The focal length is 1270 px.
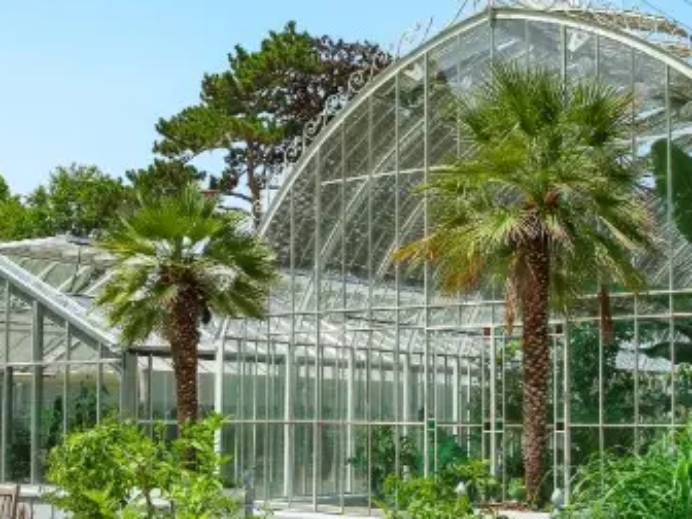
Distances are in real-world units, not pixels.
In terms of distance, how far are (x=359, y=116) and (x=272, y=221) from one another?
182cm

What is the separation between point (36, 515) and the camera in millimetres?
17343

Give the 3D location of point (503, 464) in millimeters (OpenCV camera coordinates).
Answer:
(1834, 2399, 14981)

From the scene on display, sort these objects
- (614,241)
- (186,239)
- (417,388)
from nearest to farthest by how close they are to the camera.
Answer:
(614,241), (186,239), (417,388)

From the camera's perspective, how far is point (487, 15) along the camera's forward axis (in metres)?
15.1

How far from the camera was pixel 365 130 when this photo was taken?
643 inches

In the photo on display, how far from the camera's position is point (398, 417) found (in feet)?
54.5

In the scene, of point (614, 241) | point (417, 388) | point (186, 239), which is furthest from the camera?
point (417, 388)

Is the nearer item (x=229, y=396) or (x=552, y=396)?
(x=552, y=396)

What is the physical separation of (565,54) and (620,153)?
2.39m

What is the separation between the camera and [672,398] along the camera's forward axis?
12914 mm

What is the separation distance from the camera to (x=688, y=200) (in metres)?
13.7

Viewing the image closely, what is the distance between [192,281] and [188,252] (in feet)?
1.15

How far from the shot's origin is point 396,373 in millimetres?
15884

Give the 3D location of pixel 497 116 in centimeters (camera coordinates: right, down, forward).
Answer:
(143, -136, 1245)

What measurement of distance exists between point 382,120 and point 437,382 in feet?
12.6

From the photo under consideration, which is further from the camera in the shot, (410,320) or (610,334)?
(410,320)

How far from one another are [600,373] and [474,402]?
444cm

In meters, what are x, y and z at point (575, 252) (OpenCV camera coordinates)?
(2.11, -0.06, 12.01)

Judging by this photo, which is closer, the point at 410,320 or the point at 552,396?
the point at 552,396

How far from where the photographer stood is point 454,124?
15576 mm

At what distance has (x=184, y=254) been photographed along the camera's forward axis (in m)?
14.6

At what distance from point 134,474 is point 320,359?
8.11m
